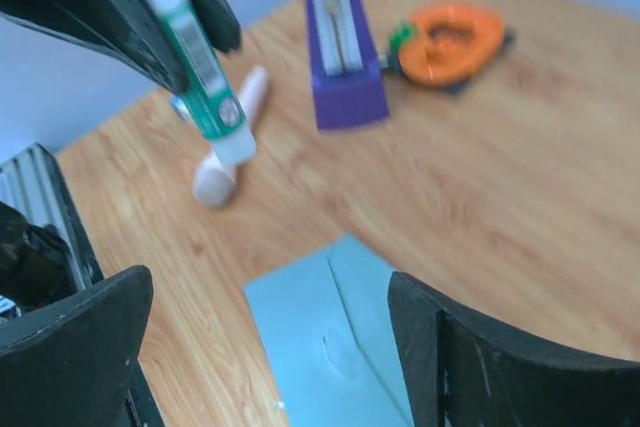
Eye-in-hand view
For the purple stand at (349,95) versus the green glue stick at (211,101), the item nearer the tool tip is the green glue stick.
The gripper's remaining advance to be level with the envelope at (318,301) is 12.4 cm.
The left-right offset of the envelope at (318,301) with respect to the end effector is 3.9 cm right.
